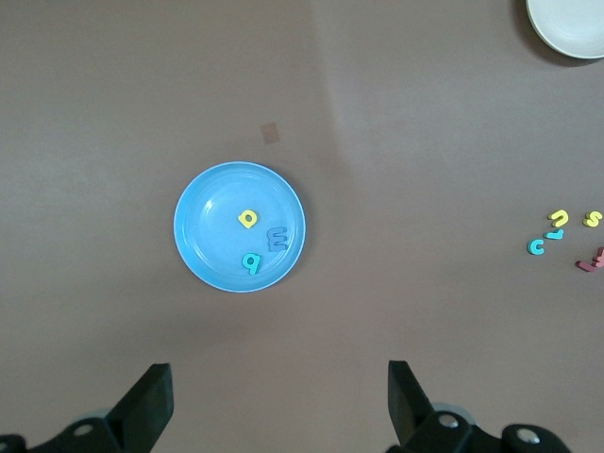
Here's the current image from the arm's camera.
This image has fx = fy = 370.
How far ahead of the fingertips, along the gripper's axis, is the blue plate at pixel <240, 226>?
40.9 cm
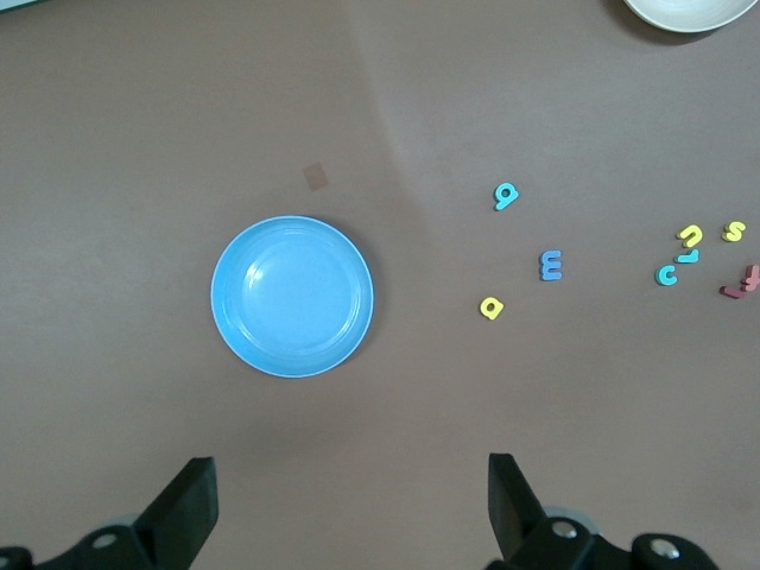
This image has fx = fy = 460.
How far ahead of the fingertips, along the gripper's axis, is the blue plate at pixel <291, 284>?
41.6 cm
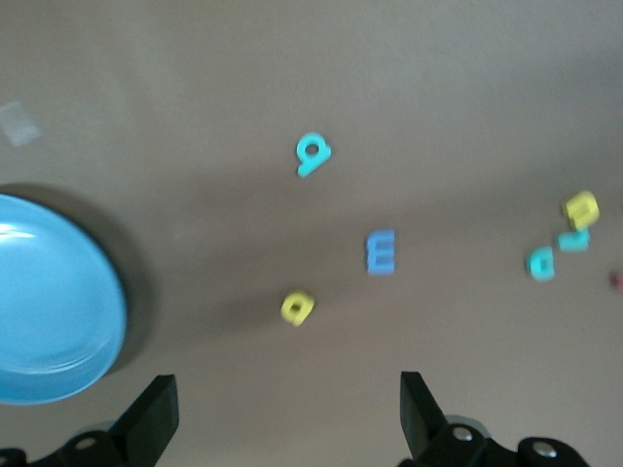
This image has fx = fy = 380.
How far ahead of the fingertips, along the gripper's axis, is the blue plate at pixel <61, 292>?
17.2 cm
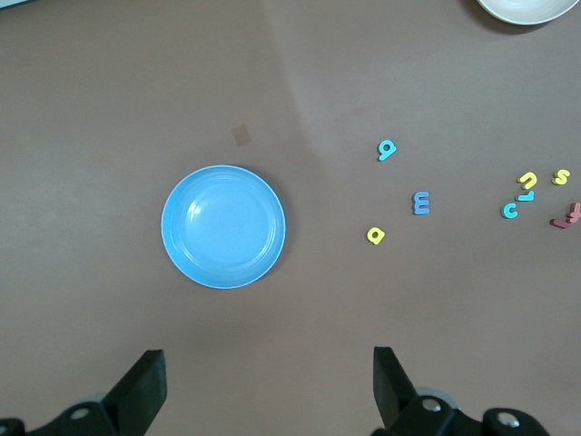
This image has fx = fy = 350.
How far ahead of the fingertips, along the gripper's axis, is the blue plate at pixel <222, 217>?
41.6 cm
